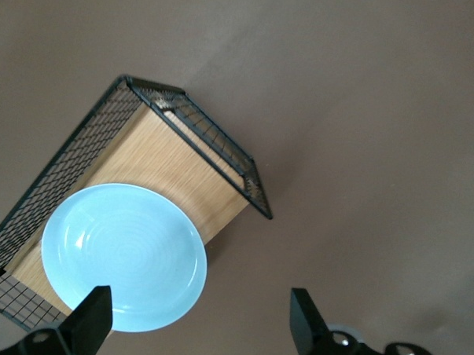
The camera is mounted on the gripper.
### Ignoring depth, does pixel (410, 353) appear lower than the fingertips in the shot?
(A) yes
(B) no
(A)

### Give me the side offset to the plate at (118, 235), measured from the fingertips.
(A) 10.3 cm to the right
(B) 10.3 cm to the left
(B)

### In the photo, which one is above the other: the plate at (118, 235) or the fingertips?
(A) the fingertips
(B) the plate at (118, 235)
(B)

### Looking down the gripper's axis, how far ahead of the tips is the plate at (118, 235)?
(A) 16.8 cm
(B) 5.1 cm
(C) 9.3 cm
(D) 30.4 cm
(A)

